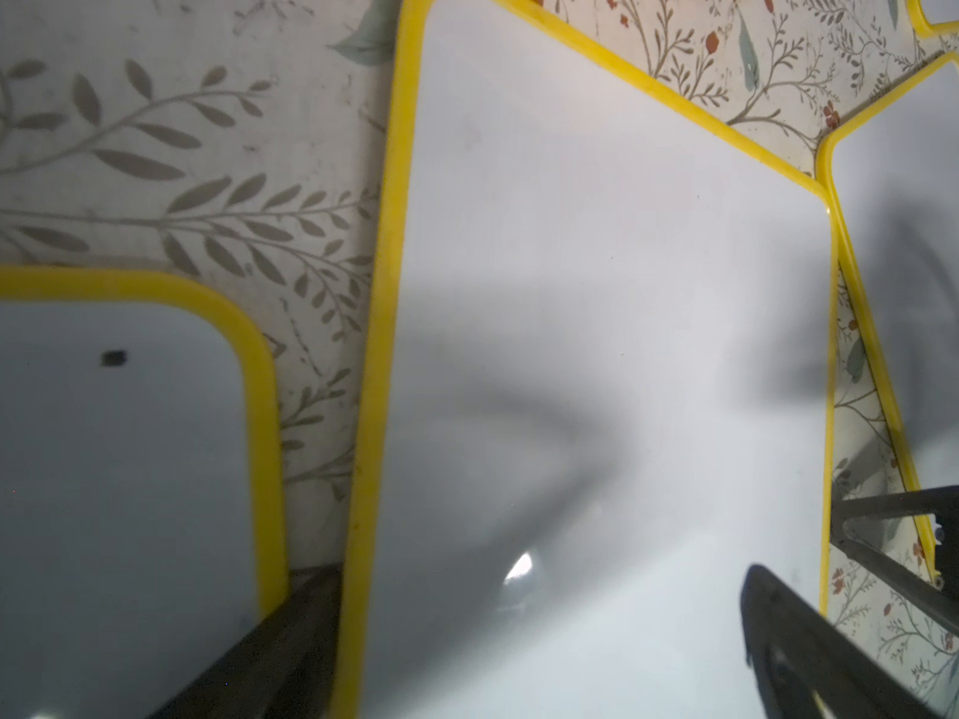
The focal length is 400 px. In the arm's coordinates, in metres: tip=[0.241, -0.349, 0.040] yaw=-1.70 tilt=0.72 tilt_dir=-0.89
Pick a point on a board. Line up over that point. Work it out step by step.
Board: at (127, 517)
Going straight down, the gripper lands at: (498, 550)
Error right in the image ≈ -0.078 m
Error up in the image ≈ 0.021 m
Image right, in the arm's axes = (cos(yaw), sin(yaw)) = (cos(-1.70), sin(-1.70)) = (-0.129, -0.992)
Image up, in the arm's axes = (-sin(yaw), cos(yaw)) = (0.992, -0.129)
Move = error right × image right + error up × image up = -0.078 × (-0.129, -0.992) + 0.021 × (0.992, -0.129) = (0.031, 0.075) m
New position = tip + move = (0.241, -0.349) + (0.031, 0.075) = (0.272, -0.274) m
Distance to move = √(0.031² + 0.075²) = 0.081 m
Lined up already (within 0.02 m)? 0.081 ≥ 0.02, so no
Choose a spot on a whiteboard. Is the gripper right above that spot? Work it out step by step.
Whiteboard: at (602, 420)
Going straight down, the gripper lands at: (498, 550)
Error right in the image ≈ 0.035 m
Error up in the image ≈ 0.033 m
Image right, in the arm's axes = (cos(yaw), sin(yaw)) = (cos(-1.70), sin(-1.70)) = (-0.129, -0.992)
Image up, in the arm's axes = (-sin(yaw), cos(yaw)) = (0.992, -0.129)
Move = error right × image right + error up × image up = 0.035 × (-0.129, -0.992) + 0.033 × (0.992, -0.129) = (0.028, -0.039) m
New position = tip + move = (0.241, -0.349) + (0.028, -0.039) = (0.269, -0.388) m
Distance to move = √(0.028² + (-0.039)²) = 0.048 m
Lined up (within 0.02 m)? 0.048 ≥ 0.02, so no
